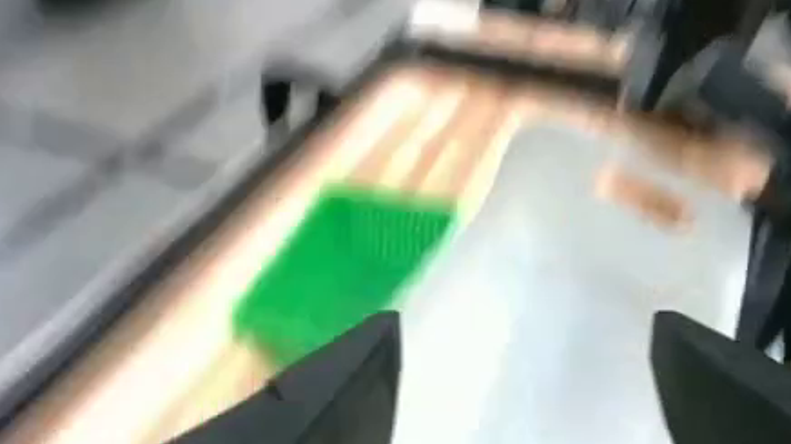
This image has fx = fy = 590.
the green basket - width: 0.089 m
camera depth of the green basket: 0.483 m
